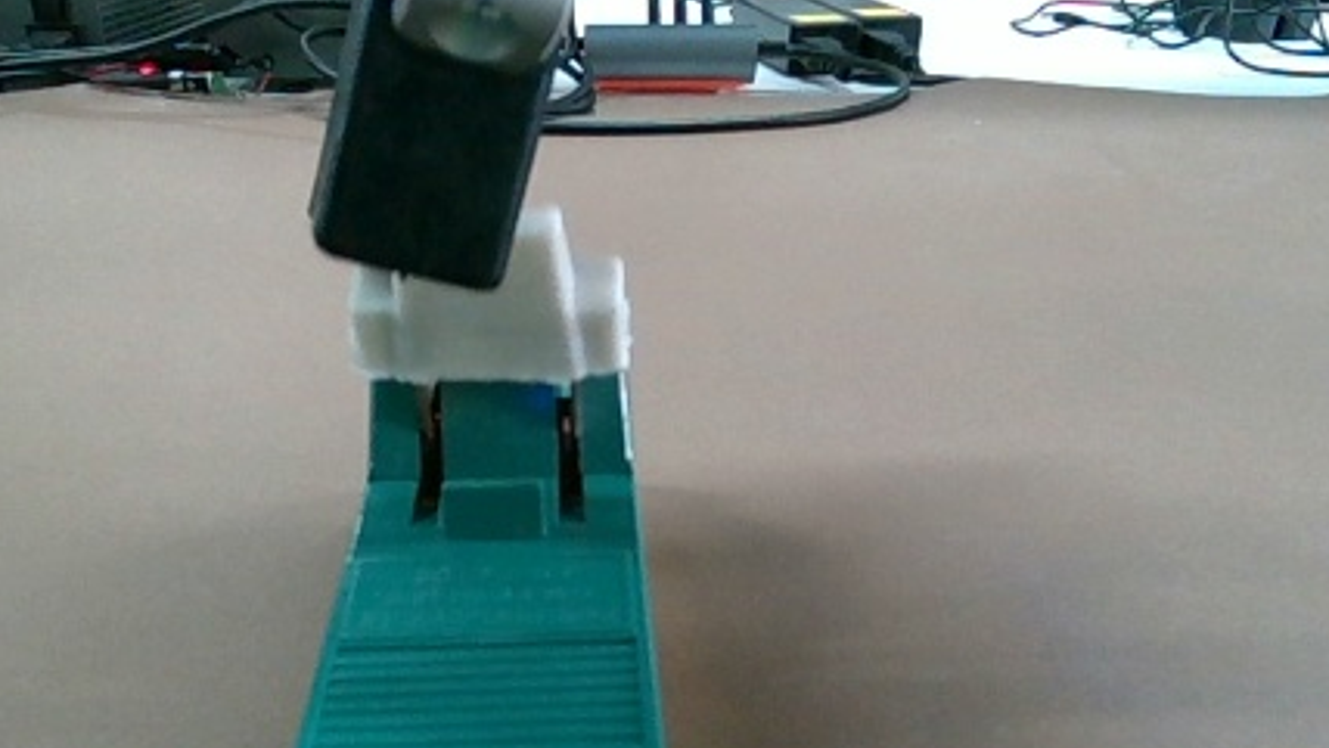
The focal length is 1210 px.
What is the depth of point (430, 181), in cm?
16.4
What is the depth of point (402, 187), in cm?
16.4
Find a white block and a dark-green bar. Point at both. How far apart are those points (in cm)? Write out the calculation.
White block: at (501, 321), depth: about 18.7 cm
Dark-green bar: at (482, 712), depth: about 14.6 cm
Gap in the image plane: about 5.0 cm
Depth gap = 18.7 - 14.6 = 4.1 cm
Straight-line distance = sqrt(gap in the image plane^2 + depth gap^2) = sqrt(5.0^2 + 4.1^2) = 6.5 cm
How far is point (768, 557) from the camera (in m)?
0.230
